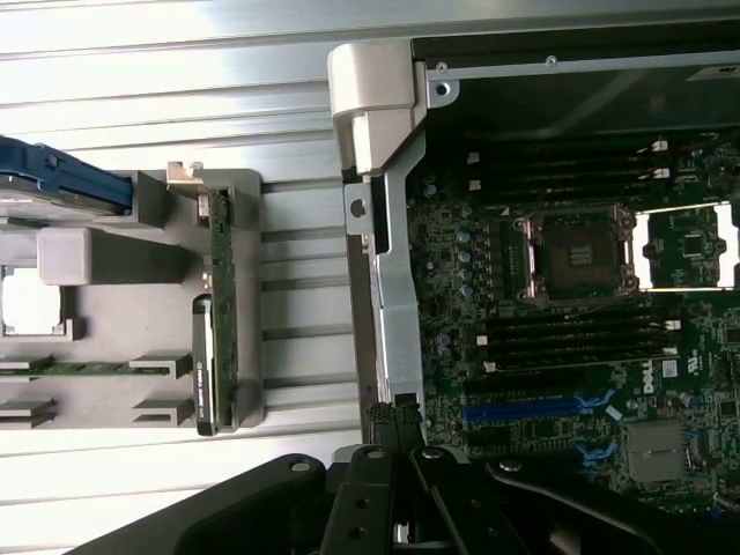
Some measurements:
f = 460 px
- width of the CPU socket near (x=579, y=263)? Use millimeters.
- approximately 83 mm
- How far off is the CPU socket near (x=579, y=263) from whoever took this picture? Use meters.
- approximately 0.35 m
